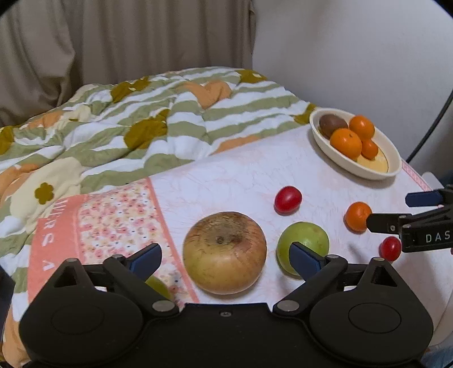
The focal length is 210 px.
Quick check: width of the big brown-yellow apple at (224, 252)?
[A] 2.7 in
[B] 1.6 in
A
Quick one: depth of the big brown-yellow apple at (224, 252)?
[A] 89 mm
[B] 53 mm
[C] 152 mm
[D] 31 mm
C
